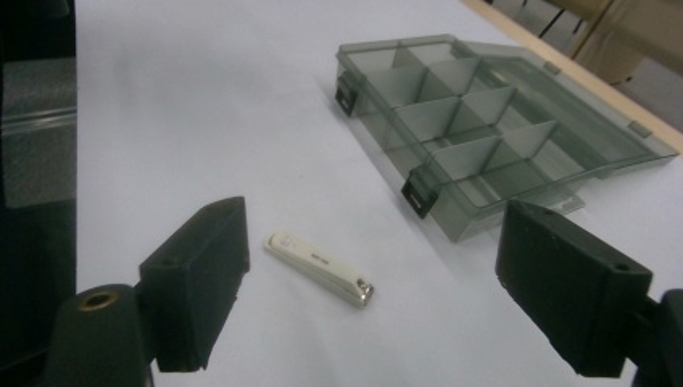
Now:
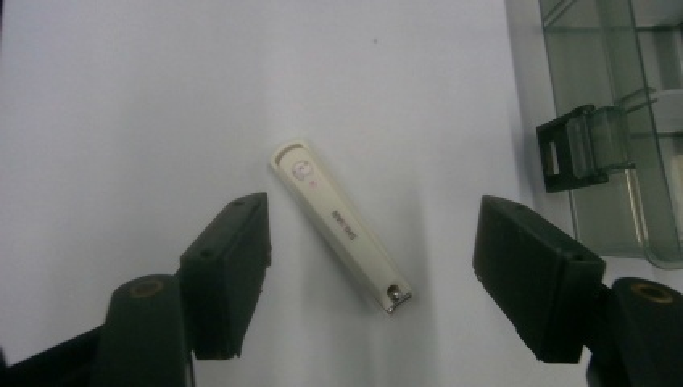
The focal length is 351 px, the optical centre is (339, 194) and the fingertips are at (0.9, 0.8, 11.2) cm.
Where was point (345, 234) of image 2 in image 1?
[321, 262]
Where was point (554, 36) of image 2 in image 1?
[390, 153]
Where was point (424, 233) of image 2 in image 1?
[366, 258]
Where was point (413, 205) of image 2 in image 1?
[354, 246]
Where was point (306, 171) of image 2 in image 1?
[289, 240]
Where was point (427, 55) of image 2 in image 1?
[331, 175]
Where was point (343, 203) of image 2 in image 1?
[316, 250]
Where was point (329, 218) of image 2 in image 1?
[309, 257]
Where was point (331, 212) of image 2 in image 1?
[309, 254]
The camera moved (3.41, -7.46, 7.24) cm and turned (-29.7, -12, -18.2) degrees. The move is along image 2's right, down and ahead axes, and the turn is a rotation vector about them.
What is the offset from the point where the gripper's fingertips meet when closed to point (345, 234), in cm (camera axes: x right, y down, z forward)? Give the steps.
Match in image 1: (321, 262)
Lens distortion: small
Without the rotation = (321, 262) rotated by (29.7, 12, 18.2) degrees = (405, 80)
Shift in y = 80 - 234 = -154 px
Pixels from centre = 80 - 194 = -114 px
Depth = (focal length * move down - pixels from centre * move ahead) / shift = (351 * (-7.46) - (-114) * 7.24) / (-154) = (-2618.46 - (-825.36)) / (-154) = -1793.1 / (-154) = 11.6 cm
Right of the camera = (x - centre x) * depth / focal length = (345 - 339) * 11.6 / 351 = 0.2 cm
Down from the camera = (y - centre y) * depth / focal length = (234 - 194) * 11.6 / 351 = 1.3 cm
From the fingertips = (right, down, depth) - fingertips = (0.2, 1.3, 11.6) - (0.9, 0.8, 11.2) = (-0.7, 0.5, 0.4) cm
Between the fingers? yes
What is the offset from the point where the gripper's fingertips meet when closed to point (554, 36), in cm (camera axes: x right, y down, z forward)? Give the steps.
Match in image 1: (390, 153)
Lens distortion: small
Without the rotation = (390, 153) rotated by (29.7, 12, 18.2) degrees = (538, -32)
Shift in y = -32 - 36 = -68 px
Pixels from centre = -32 - 194 = -226 px
Depth = (focal length * move down - pixels from centre * move ahead) / shift = (351 * (-7.46) - (-226) * 7.24) / (-68) = (-2618.46 - (-1636.24)) / (-68) = -982.22 / (-68) = 14.4 cm
Right of the camera = (x - centre x) * depth / focal length = (554 - 339) * 14.4 / 351 = 8.8 cm
Down from the camera = (y - centre y) * depth / focal length = (36 - 194) * 14.4 / 351 = -6.5 cm
From the fingertips = (right, down, depth) - fingertips = (8.8, -6.5, 14.4) - (0.9, 0.8, 11.2) = (7.9, -7.3, 3.2) cm
Between the fingers? no
